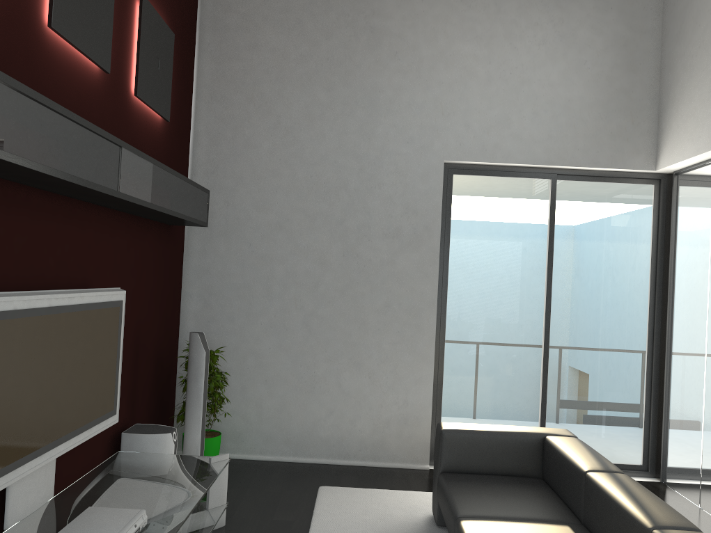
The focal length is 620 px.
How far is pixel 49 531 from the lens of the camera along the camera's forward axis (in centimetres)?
275

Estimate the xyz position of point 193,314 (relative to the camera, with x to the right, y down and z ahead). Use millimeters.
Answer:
(-1422, 420, 5434)

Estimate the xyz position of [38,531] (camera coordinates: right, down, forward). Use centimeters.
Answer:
(-141, 118, 274)

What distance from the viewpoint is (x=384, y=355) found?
5.40 m

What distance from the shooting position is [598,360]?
5503mm

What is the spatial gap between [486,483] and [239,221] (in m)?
3.00

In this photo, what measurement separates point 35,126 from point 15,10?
28.5 inches

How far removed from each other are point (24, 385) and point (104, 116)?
1.79 m

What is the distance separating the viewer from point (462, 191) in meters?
5.53

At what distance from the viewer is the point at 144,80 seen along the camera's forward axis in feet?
13.7

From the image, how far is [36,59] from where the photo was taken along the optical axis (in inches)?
115

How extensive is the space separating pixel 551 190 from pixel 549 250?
54cm

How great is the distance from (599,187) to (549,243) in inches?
26.8

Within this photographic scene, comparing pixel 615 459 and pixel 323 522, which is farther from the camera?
pixel 615 459

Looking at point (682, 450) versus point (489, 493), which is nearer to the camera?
point (489, 493)

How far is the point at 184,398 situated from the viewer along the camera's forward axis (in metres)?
5.05

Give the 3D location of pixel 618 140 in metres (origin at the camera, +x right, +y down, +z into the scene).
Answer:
(2.31, -1.11, 5.41)

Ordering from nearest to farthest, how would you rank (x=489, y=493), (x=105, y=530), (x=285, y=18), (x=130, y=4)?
1. (x=105, y=530)
2. (x=489, y=493)
3. (x=130, y=4)
4. (x=285, y=18)

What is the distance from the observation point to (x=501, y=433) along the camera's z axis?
4081 mm

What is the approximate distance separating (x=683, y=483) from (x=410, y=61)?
13.8ft

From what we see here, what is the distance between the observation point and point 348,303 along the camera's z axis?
5.42 meters

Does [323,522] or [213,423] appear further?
[213,423]

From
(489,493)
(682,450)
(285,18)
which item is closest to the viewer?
(489,493)
